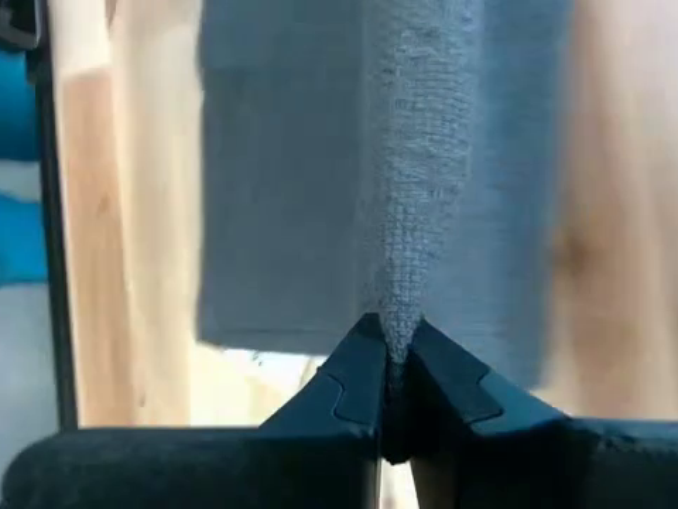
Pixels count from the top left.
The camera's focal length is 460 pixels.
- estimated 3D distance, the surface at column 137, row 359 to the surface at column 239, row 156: 149mm
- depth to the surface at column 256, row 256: 273mm
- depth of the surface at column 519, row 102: 218mm
